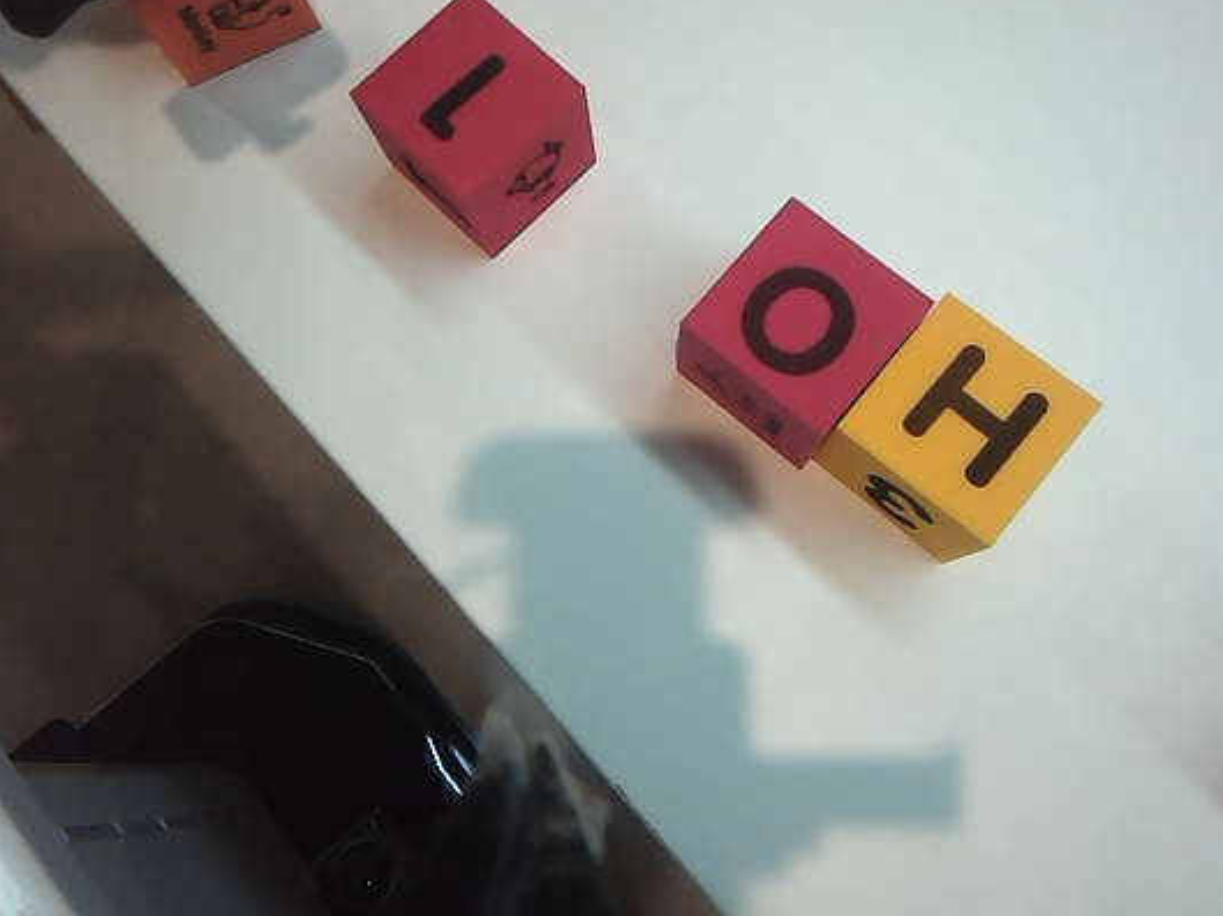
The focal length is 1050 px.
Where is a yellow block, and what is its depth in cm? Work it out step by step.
Position in the image: (960, 429)
Edge pixels: (890, 515), (1021, 348)
Apparent size = √((1021 − 890)² + (515 − 348)²) = 212 px
Physical size ≈ 6.1 cm
Distance = focal length × physical size ÷ apparent size = 1050 × 6.1 ÷ 212 = 30.2 cm
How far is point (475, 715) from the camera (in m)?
1.009
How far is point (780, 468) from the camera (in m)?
0.328
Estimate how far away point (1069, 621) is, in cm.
31.2
